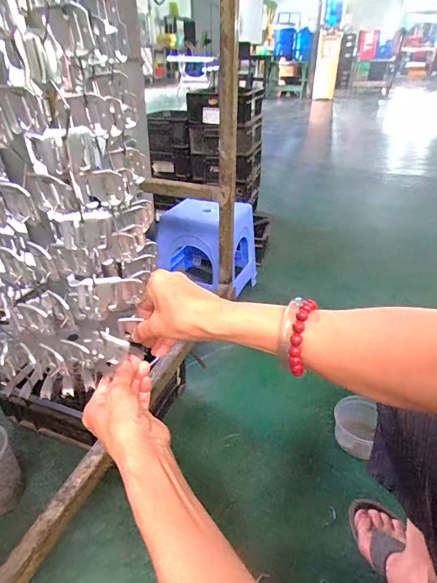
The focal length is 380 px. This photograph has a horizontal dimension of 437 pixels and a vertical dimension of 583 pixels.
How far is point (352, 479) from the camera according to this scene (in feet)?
2.368

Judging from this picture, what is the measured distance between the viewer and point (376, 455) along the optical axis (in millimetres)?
595

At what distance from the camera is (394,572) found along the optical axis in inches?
20.91

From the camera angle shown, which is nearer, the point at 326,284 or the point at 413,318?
the point at 413,318

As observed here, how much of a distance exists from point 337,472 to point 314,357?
54.8 cm

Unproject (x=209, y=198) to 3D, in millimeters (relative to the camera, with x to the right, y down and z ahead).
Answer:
(-21, -220, 900)

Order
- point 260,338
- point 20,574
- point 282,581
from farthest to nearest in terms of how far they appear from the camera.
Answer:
point 282,581 → point 20,574 → point 260,338

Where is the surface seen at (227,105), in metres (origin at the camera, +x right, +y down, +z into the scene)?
(0.017, -0.371, 0.762)

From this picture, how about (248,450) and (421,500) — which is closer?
(421,500)

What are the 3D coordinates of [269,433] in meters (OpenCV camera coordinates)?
(0.106, 0.291, 0.784)

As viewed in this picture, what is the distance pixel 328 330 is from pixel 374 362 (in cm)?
3.9

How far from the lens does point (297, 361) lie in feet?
0.993

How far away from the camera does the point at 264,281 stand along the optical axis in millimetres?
1423

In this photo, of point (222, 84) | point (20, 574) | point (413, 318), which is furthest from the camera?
point (222, 84)

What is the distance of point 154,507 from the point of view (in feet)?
0.987

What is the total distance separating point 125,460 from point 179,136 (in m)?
1.441

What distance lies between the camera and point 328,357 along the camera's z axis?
0.951 ft

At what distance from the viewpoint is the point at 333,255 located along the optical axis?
1535 mm

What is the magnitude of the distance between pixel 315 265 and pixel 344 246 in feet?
0.545

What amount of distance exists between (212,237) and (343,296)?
27.89 inches

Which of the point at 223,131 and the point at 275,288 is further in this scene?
the point at 275,288

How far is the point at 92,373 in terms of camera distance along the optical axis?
40.1 centimetres

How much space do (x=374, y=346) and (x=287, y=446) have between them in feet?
1.875
